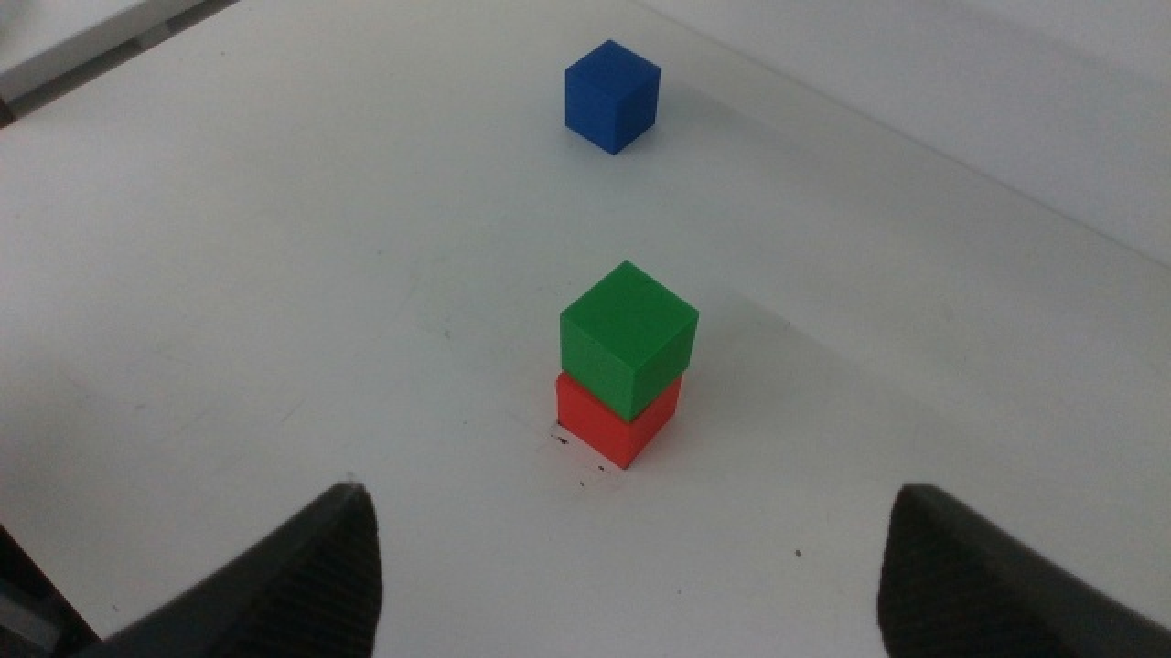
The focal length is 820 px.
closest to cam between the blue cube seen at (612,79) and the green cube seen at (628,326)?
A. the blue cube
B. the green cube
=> B.
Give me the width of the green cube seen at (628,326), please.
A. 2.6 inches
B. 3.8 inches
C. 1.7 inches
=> A.
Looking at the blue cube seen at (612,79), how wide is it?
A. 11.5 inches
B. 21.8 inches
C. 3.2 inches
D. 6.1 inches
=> C.
